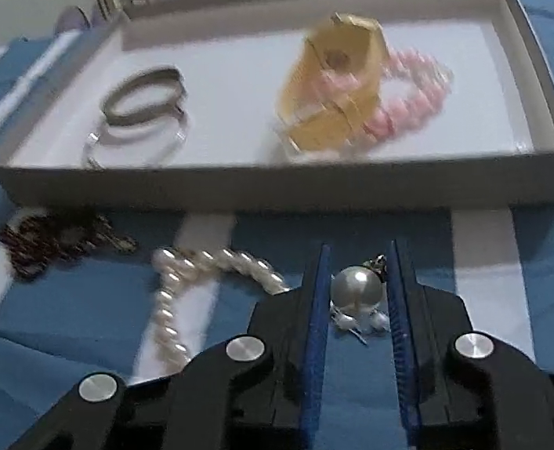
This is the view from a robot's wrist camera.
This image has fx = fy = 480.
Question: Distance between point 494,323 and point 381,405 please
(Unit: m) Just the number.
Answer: 0.054

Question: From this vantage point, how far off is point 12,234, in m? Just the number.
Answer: 0.267

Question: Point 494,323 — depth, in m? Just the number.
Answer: 0.171

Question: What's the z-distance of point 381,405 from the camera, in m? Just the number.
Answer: 0.165

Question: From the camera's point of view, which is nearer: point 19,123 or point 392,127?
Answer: point 392,127

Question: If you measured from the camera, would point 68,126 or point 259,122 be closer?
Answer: point 259,122

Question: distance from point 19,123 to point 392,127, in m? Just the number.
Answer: 0.246

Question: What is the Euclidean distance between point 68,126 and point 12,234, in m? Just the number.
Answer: 0.107

